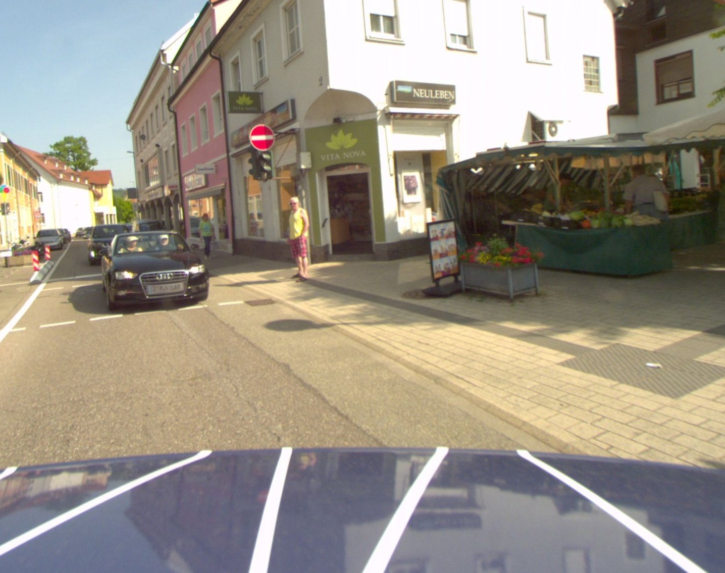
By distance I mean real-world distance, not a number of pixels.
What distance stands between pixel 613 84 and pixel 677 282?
11.1m

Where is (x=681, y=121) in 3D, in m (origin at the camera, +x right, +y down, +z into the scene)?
(11.34, -6.11, 18.15)

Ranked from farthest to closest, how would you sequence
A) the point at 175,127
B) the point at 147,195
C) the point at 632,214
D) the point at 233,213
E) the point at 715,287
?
the point at 147,195, the point at 175,127, the point at 233,213, the point at 632,214, the point at 715,287

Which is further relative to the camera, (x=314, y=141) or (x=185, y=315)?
(x=314, y=141)

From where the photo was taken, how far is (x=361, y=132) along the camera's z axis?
10.6 meters

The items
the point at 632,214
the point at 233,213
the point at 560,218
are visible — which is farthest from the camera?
the point at 233,213

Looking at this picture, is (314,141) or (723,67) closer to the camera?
(314,141)

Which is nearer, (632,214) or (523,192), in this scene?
(632,214)

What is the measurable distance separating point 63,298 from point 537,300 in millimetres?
9749

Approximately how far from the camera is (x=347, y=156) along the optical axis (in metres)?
10.8

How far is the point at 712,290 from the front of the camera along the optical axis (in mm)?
7556

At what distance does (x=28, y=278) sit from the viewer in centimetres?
1413

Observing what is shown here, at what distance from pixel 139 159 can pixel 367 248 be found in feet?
108

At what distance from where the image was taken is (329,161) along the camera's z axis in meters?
10.9

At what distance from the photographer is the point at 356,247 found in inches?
594

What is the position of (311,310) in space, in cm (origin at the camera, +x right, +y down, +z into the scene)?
(-92, 40, 782)

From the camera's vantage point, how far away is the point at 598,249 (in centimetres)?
803

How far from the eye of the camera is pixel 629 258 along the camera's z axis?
7685mm

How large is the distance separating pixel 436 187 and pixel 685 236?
4.95 m

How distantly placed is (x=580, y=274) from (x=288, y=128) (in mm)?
7415

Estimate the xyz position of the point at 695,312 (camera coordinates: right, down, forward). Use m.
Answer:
(4.03, 0.25, 6.58)

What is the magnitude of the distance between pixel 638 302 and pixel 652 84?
616 inches

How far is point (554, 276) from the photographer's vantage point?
352 inches
